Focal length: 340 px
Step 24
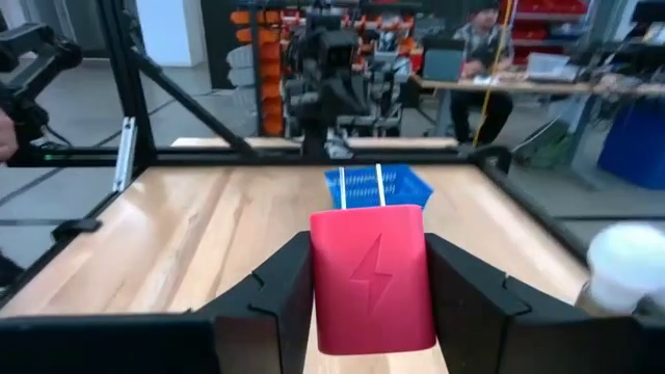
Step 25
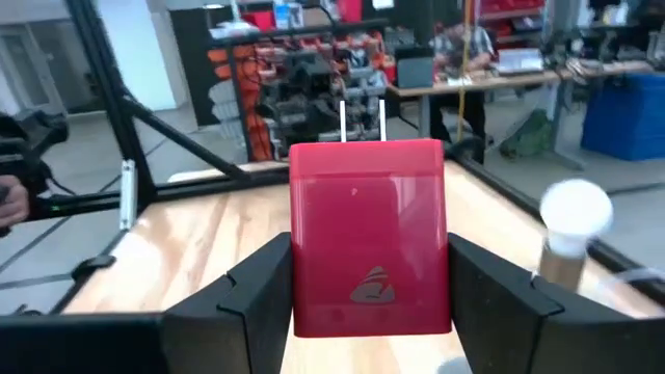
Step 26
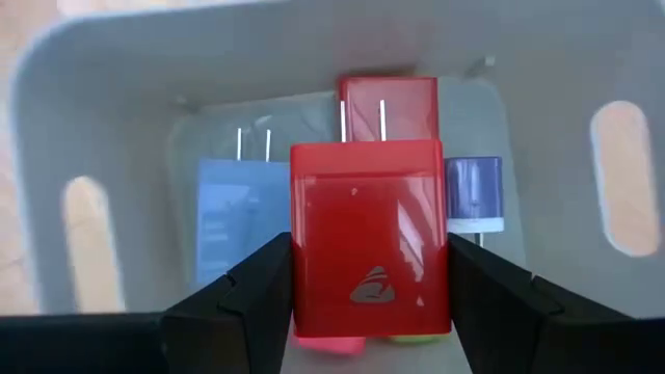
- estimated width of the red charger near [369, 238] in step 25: 43 mm
